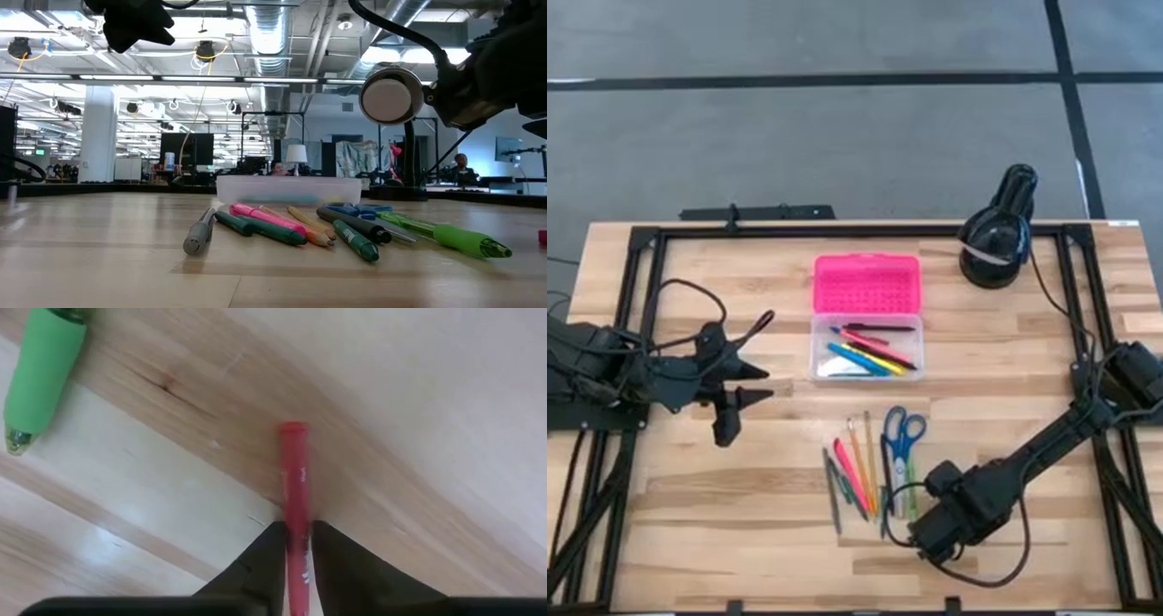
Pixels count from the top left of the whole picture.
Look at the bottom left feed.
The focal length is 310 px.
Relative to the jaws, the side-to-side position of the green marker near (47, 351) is 67 mm to the left.
